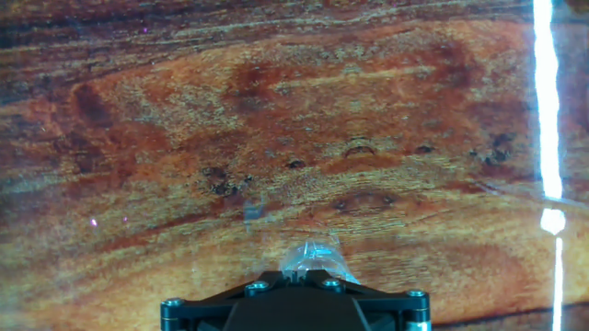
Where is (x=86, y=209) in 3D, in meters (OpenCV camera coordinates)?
(-0.239, 0.042, 0.472)

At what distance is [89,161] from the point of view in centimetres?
46.7

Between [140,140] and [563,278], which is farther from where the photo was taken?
[563,278]

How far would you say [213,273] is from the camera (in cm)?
48.5

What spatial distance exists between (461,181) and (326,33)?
23.2 cm

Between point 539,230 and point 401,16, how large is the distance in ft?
0.986

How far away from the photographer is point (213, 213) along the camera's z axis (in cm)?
47.9

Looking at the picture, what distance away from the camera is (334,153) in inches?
18.85

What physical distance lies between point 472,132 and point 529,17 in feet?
0.475

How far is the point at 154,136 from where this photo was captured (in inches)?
18.39

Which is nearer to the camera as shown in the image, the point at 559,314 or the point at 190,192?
the point at 190,192

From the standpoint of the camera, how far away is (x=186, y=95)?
0.465 metres

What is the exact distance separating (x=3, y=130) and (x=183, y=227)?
0.225 metres

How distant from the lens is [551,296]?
50.6 centimetres

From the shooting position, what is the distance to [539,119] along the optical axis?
0.485m

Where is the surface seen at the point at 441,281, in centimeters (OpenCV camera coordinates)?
(17.1, 13.2, 49.8)

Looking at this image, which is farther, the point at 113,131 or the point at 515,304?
the point at 515,304

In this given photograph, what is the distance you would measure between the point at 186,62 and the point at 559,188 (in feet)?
1.499

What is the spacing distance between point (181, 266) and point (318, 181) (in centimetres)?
18.7

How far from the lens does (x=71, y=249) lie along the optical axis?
0.475 meters

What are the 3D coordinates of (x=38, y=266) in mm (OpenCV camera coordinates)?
(-297, 108, 476)
